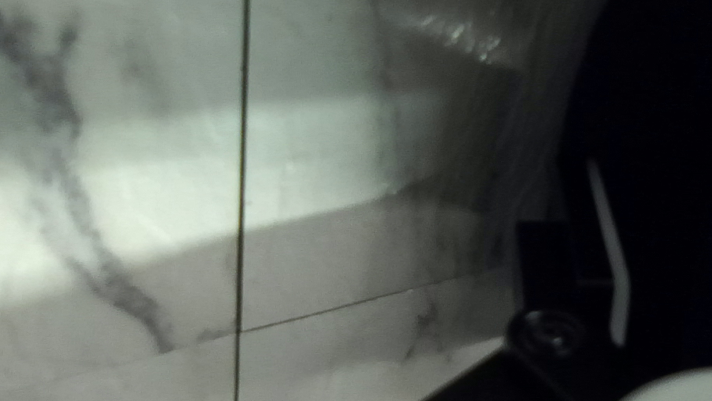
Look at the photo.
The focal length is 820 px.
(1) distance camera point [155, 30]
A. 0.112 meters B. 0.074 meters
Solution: A
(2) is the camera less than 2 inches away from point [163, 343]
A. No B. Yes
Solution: A
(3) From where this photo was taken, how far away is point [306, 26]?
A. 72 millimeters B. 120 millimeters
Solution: B
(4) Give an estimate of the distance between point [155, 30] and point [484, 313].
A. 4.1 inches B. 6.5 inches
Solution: A
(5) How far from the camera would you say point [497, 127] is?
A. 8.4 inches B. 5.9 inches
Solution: B
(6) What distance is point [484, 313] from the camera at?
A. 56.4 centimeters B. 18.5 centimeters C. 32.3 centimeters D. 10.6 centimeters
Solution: B
